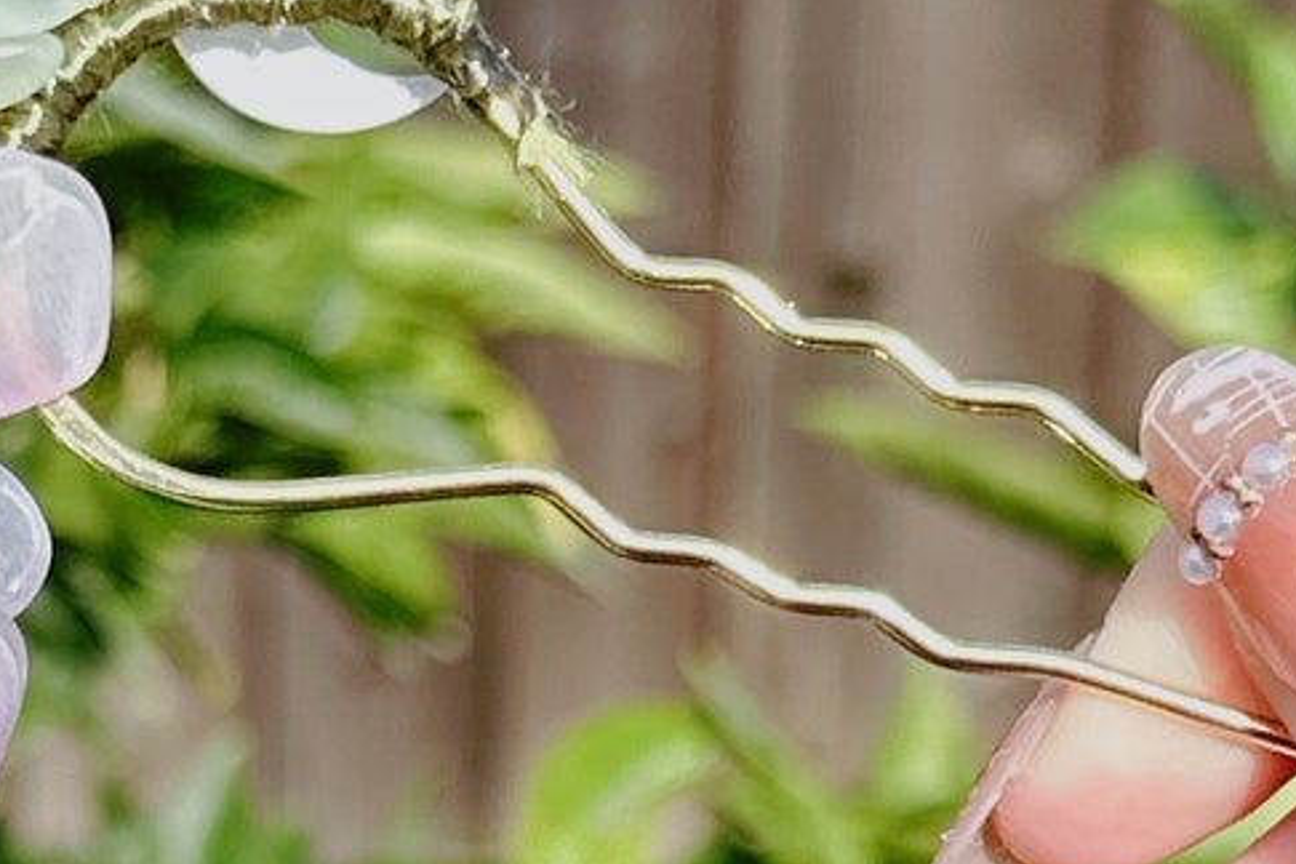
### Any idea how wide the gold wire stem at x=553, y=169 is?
2 cm, roughly.

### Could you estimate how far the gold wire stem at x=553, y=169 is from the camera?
I'd estimate 27 cm.

